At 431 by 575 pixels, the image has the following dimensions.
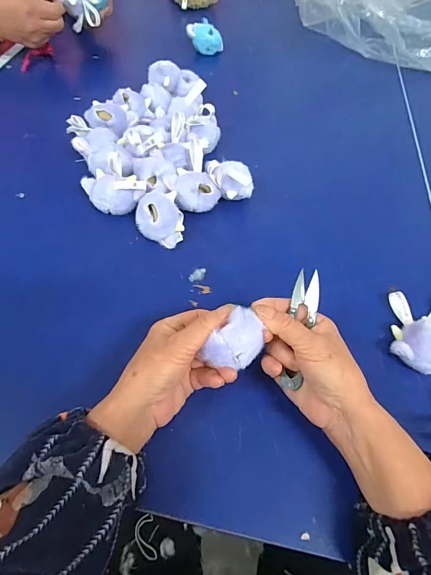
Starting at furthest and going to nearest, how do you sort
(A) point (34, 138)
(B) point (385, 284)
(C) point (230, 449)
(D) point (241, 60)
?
1. (D) point (241, 60)
2. (A) point (34, 138)
3. (B) point (385, 284)
4. (C) point (230, 449)

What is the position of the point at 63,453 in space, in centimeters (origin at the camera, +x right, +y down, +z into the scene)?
(-10.1, 11.0, 23.5)

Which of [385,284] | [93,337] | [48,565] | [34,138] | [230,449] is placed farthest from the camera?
[34,138]

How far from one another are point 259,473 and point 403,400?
165mm

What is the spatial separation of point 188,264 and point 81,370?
0.163m

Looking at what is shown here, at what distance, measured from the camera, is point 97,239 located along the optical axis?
0.417 meters

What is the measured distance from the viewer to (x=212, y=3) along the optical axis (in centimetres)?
79.4

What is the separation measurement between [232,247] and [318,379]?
8.26 inches

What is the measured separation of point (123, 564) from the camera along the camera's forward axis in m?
0.363

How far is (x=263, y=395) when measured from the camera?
33.8 centimetres

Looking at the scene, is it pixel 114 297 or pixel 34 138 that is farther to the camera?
pixel 34 138

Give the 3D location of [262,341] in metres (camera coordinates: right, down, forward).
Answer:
(0.039, 0.045, 0.292)

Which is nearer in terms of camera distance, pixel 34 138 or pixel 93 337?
pixel 93 337

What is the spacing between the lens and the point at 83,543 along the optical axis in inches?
8.93

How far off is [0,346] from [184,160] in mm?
309

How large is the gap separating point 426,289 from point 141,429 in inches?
14.32

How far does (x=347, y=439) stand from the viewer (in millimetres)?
277

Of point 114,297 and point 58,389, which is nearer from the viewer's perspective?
point 58,389

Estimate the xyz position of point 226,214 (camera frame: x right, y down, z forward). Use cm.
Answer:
(1.4, -9.9, 46.4)

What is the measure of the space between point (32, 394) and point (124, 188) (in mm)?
244

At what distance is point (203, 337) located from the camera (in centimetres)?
28.4

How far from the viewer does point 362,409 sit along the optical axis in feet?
0.880

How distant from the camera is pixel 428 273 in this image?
1.476ft
